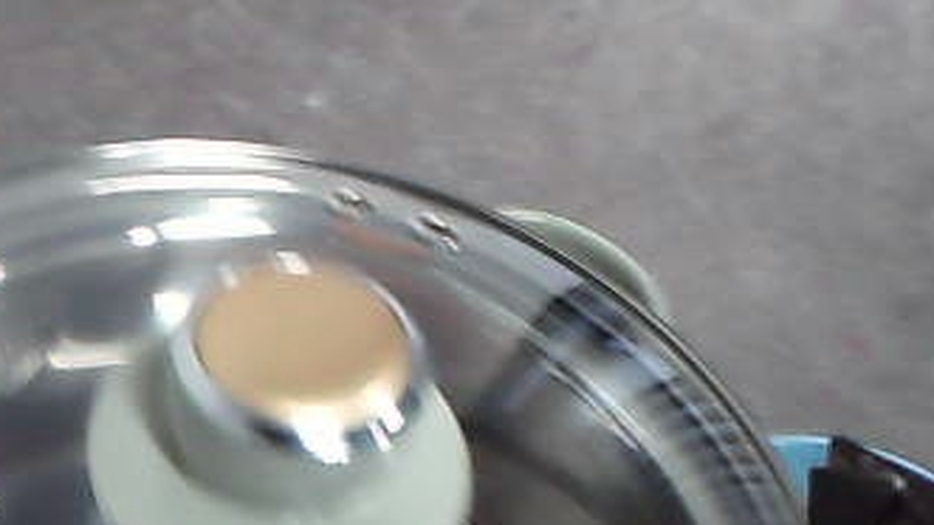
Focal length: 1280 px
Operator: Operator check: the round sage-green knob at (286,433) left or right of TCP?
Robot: left
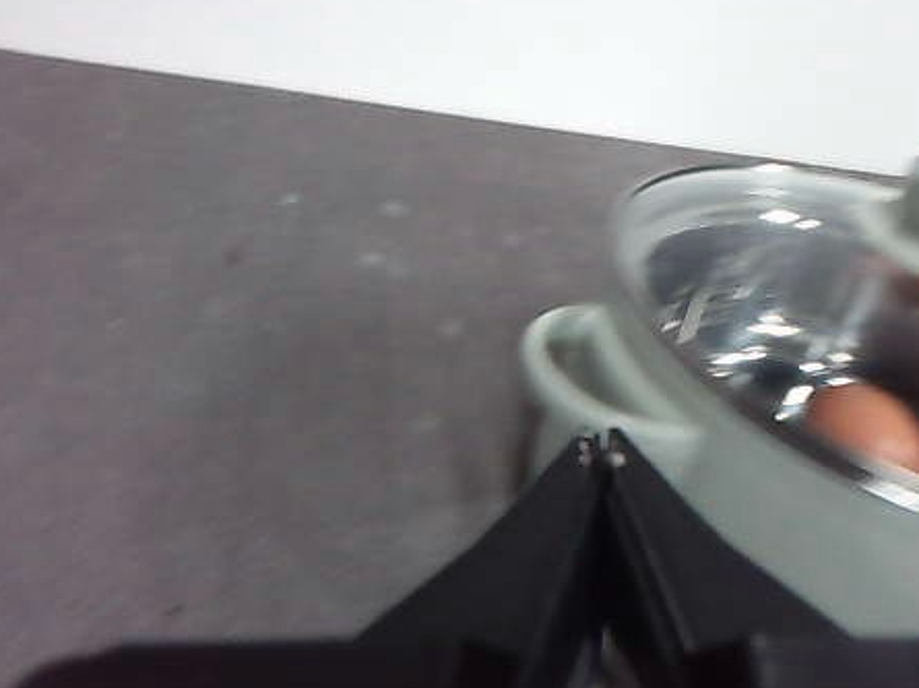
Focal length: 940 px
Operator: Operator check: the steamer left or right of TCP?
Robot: right
